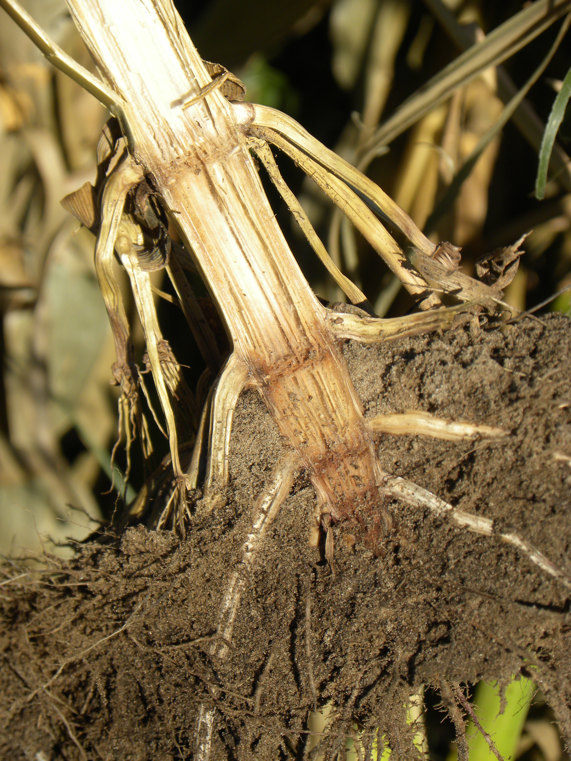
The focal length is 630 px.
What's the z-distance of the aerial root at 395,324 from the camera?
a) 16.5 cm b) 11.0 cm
a
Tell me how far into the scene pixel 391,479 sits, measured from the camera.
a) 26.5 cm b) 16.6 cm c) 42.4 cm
b
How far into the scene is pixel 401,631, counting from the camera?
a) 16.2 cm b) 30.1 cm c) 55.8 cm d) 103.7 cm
a
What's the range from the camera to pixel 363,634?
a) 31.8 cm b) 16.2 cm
b
